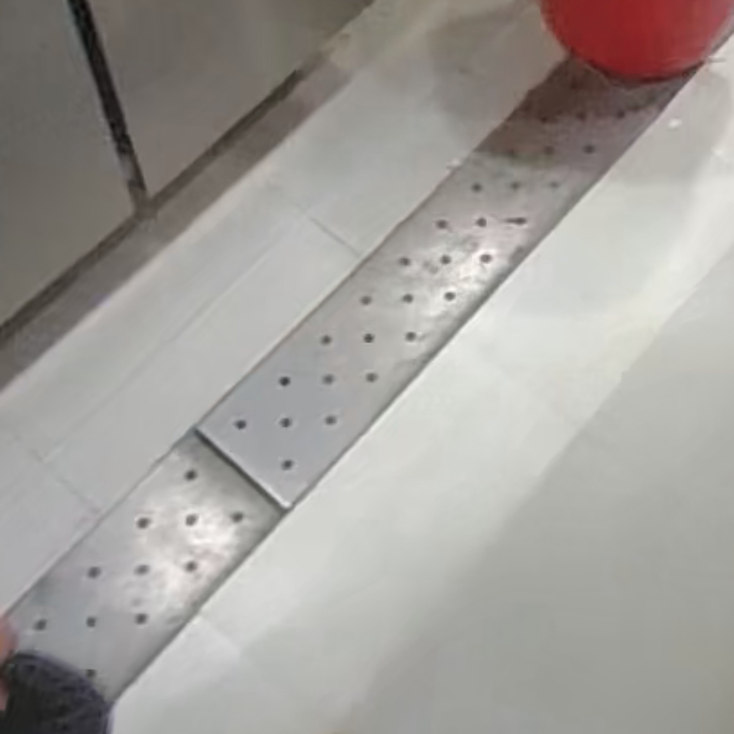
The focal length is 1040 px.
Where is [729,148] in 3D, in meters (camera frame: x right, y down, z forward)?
(0.661, -0.400, 1.866)

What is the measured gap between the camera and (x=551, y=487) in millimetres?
1702

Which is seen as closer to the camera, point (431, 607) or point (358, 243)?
point (431, 607)

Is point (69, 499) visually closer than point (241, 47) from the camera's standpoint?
Yes

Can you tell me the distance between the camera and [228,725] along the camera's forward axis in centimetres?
146.8

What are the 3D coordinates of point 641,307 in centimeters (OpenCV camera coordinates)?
(47.1, -10.3, 177.7)

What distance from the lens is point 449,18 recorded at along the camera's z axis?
1980 millimetres

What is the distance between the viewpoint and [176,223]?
176.3 centimetres

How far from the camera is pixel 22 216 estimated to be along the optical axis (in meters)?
1.532

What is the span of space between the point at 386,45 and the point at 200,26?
1.938 feet

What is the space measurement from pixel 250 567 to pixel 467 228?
0.668m

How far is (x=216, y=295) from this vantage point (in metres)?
1.746

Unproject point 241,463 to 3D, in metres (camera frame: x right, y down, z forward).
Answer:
(-0.194, 0.148, 1.632)

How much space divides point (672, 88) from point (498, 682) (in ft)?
3.583

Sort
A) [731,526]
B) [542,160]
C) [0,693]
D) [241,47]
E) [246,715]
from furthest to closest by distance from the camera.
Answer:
[241,47] → [542,160] → [731,526] → [246,715] → [0,693]

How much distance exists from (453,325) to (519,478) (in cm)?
27.1

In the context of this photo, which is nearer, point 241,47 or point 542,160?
point 542,160

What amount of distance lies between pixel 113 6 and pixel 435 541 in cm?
143.9

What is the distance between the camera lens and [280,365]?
5.579ft

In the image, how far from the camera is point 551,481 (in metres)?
1.707

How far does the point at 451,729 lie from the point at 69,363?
2.680 feet

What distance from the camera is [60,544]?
62.40 inches

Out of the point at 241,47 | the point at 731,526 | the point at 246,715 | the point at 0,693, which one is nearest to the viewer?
the point at 0,693
